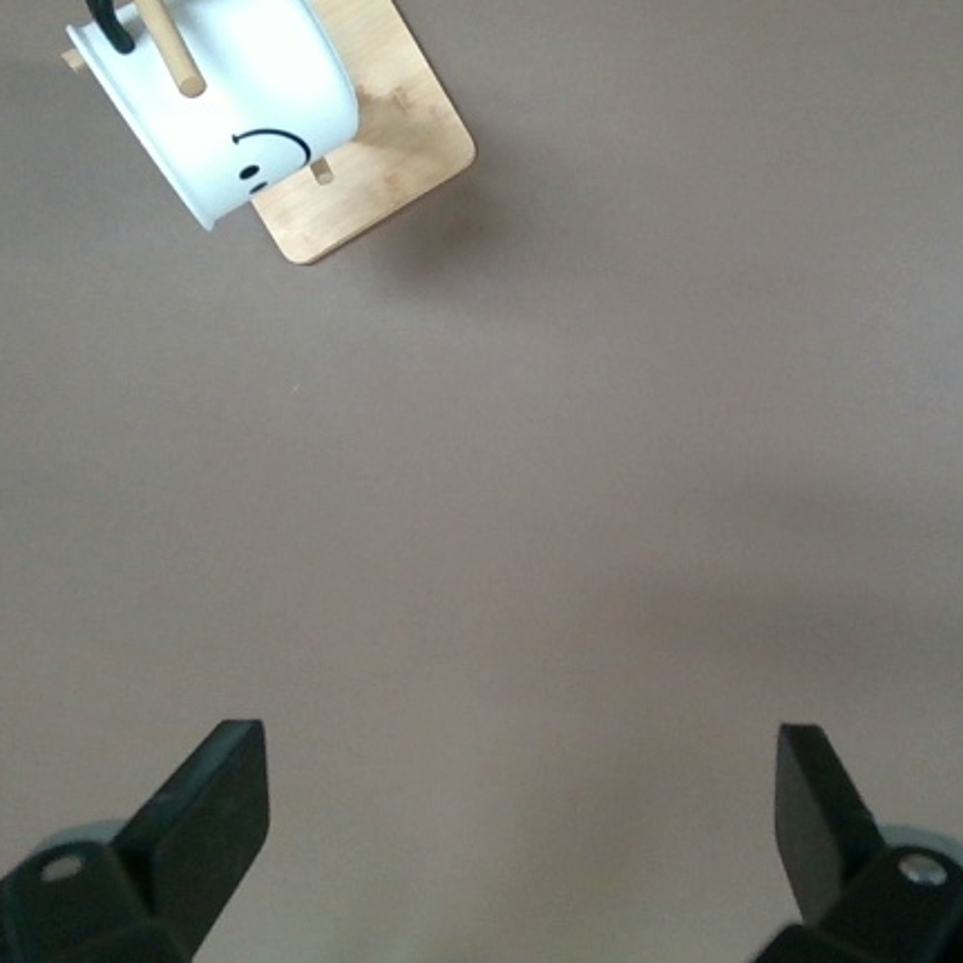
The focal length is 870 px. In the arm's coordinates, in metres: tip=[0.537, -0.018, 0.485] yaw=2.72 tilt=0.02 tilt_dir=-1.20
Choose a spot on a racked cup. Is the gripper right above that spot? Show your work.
Racked cup: pixel (222, 86)
Where the gripper would land: (575, 478)
Gap right in the picture ~ -0.132 m
Gap up in the picture ~ 0.194 m
Picture right, in the arm's axes = (cos(yaw), sin(yaw)) = (cos(2.72), sin(2.72)) = (-0.912, 0.409)
Picture up, in the arm's axes = (-sin(yaw), cos(yaw)) = (-0.409, -0.912)
Move = gap right * picture right + gap up * picture up = -0.132 * (-0.912, 0.409) + 0.194 * (-0.409, -0.912) = (0.041, -0.231) m
Target = tip + move = (0.537, -0.018) + (0.041, -0.231) = (0.578, -0.249) m
Distance to move = sqrt(0.041**2 + (-0.231)**2) = 0.235 m
Lined up (within 0.02 m)? 0.235 >= 0.02, so no
